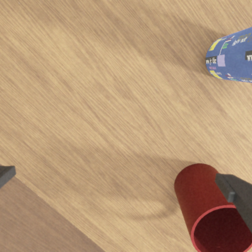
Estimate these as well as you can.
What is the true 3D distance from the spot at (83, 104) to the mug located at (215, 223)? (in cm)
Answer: 25cm.
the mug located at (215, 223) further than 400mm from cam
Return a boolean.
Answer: False
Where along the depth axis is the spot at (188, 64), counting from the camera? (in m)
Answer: 0.27m.
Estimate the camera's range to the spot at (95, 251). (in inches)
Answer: 55in.
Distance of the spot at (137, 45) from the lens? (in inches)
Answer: 10in.
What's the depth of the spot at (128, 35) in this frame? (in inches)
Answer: 10in.
